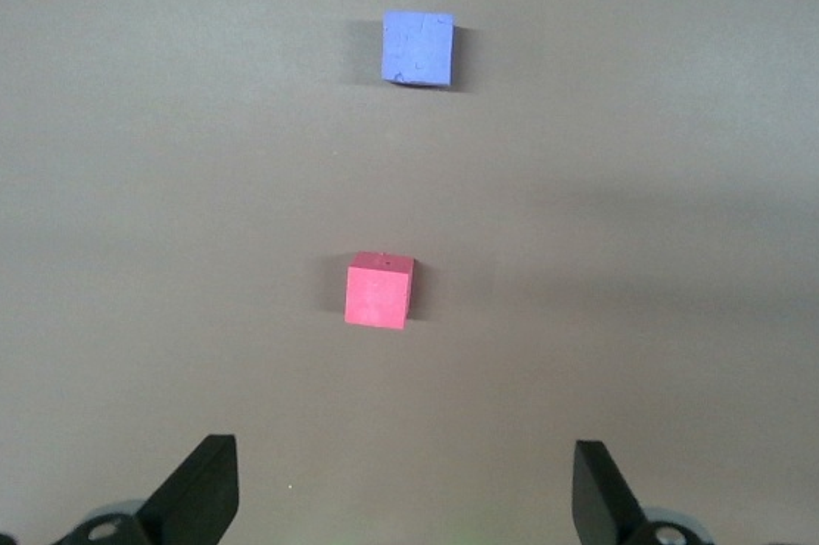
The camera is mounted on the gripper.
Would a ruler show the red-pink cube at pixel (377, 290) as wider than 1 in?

yes

